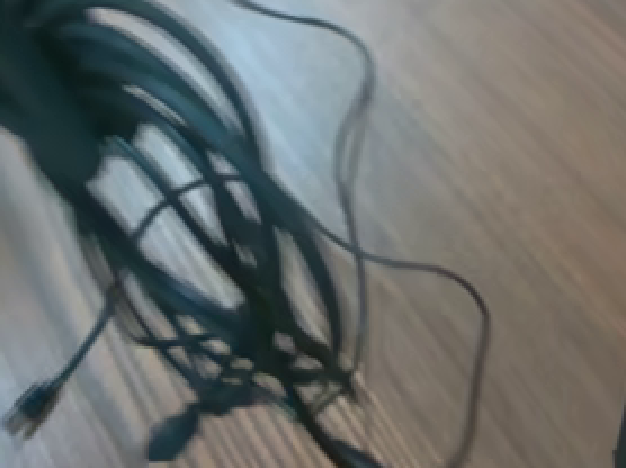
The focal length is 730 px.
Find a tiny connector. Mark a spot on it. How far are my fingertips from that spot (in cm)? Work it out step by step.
Where the fingertips would meet: pixel (283, 410), depth: about 9.5 cm
Tiny connector: pixel (34, 403), depth: about 42.5 cm
Ahead = object depth - fingertip depth = 42.5 - 9.5 = 33.0 cm
Right of the fingertips: about -14.6 cm
Down from the fingertips: about 11.8 cm
Distance = sqrt(ahead^2 + right^2 + down^2) = sqrt(33.0^2 + (-14.6)^2 + 11.8^2) = 38.0 cm
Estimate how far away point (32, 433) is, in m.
0.418
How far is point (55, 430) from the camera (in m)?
0.417
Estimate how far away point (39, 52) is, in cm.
15.0
